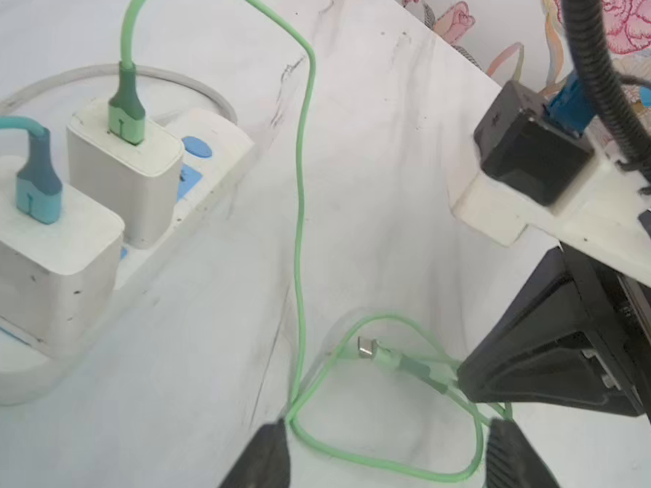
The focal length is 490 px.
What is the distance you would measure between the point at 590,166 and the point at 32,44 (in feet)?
1.24

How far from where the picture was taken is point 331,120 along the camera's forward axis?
43.8 centimetres

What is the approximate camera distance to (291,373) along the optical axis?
28.7 cm

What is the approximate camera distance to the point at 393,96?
0.50 metres

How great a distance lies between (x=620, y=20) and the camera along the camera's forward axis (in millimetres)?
566

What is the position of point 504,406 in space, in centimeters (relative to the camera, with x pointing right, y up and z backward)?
(11.8, -9.7, -32.0)

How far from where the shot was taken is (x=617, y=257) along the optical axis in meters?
0.16

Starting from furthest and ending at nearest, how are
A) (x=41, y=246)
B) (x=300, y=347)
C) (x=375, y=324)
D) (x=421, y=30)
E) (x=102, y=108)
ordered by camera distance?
(x=421, y=30)
(x=375, y=324)
(x=300, y=347)
(x=102, y=108)
(x=41, y=246)

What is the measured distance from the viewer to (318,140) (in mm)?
415

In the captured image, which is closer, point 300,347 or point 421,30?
point 300,347

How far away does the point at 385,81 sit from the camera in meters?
0.52

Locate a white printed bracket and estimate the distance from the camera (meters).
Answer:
(590, 217), 0.162 meters

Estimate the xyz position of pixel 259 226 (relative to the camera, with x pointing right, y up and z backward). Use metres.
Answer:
(-0.042, 0.013, -0.339)

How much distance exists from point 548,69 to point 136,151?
2.030 ft

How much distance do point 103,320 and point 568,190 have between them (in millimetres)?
226

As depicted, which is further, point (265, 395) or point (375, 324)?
point (375, 324)

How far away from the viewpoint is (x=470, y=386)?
234 mm

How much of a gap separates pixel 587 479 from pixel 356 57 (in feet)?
1.37
